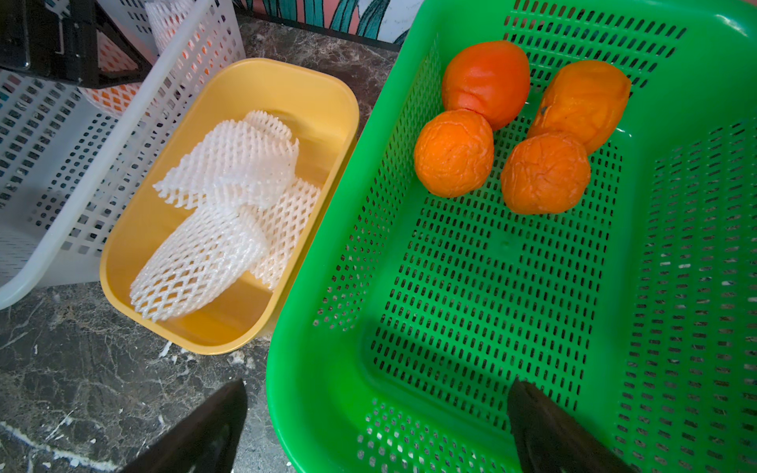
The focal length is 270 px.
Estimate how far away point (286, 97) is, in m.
0.275
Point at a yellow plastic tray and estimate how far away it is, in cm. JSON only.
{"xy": [314, 102], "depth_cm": 26.7}
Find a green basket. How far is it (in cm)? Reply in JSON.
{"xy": [448, 298], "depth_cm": 24.0}
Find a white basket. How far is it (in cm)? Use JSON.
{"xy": [77, 158], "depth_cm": 33.1}
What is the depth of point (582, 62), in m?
0.229
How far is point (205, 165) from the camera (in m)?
0.224
